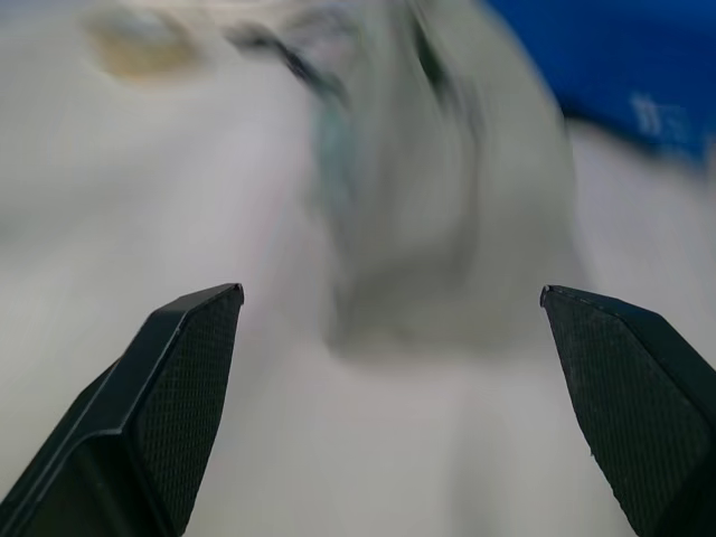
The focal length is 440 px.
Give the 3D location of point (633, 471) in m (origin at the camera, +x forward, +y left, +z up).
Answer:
(0.071, -0.046, -0.033)

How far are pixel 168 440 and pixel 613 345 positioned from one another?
0.241 feet

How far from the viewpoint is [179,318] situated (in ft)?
0.24

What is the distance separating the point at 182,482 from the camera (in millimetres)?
68

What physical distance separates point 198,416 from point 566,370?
7.4 centimetres

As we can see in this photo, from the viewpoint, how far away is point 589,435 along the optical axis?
84 millimetres

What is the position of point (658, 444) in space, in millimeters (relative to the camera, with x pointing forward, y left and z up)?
(65, -45, -26)

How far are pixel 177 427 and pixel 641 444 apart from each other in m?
0.07

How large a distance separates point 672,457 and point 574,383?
26 mm

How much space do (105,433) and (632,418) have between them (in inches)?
3.06

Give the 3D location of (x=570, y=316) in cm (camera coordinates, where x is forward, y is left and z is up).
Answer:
(9.1, -4.5, -1.0)

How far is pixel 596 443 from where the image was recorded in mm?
81

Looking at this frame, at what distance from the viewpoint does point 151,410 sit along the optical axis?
6.1 centimetres

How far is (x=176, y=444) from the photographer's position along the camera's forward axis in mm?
66

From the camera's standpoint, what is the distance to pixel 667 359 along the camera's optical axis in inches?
2.58

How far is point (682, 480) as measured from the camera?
6.0 cm

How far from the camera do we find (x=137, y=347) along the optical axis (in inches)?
2.69

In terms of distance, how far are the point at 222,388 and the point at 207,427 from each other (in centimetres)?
1.1
